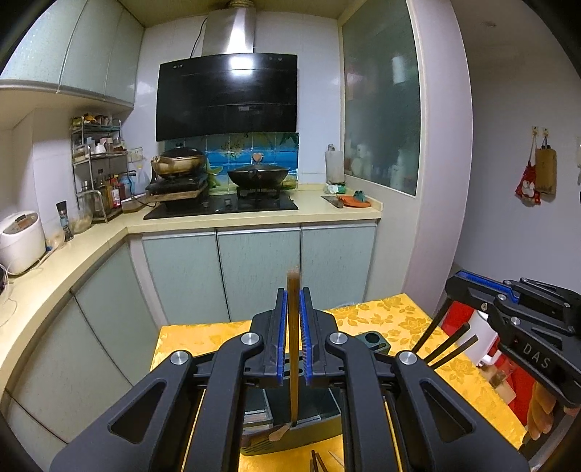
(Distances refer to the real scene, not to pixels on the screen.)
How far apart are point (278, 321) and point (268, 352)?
1.9cm

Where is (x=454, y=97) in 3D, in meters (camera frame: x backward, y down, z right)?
(-0.568, -0.575, 0.656)

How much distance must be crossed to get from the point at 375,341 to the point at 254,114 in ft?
4.106

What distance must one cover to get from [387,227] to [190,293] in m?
0.987

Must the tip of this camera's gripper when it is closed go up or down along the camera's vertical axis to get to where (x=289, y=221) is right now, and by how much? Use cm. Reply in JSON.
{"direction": "up", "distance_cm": 11.8}

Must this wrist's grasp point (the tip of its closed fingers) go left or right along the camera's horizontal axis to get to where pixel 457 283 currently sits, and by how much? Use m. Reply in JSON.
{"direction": "right", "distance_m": 0.121}

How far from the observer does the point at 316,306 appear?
1159mm

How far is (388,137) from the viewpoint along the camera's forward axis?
877 millimetres

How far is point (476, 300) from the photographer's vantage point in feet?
0.345

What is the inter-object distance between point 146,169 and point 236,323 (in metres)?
1.251

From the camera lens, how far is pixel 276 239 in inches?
38.05

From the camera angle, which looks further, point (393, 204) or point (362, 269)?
point (362, 269)

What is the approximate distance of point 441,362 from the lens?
0.177 m

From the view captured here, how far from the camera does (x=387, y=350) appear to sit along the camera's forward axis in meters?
0.231

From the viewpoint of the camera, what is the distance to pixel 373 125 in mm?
981

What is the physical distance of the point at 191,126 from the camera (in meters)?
1.070

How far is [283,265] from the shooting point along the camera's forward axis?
102.1 centimetres

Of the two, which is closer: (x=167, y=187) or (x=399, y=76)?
(x=399, y=76)

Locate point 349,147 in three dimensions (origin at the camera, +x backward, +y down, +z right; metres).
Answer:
(-1.304, -0.598, 0.376)

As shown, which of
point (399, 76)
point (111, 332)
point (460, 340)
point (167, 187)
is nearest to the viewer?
point (460, 340)

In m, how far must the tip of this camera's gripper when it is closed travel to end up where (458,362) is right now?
0.472

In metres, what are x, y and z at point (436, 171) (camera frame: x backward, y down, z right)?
(-0.680, -0.260, 0.549)

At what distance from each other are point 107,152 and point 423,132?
5.001 feet

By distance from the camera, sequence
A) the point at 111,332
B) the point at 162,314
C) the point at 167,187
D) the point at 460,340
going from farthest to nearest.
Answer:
the point at 162,314, the point at 167,187, the point at 111,332, the point at 460,340

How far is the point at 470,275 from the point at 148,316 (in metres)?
1.277

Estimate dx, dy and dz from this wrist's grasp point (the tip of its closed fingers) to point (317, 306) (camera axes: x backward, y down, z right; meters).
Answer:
(-1.029, 0.315, 0.150)

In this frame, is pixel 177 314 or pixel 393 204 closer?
pixel 393 204
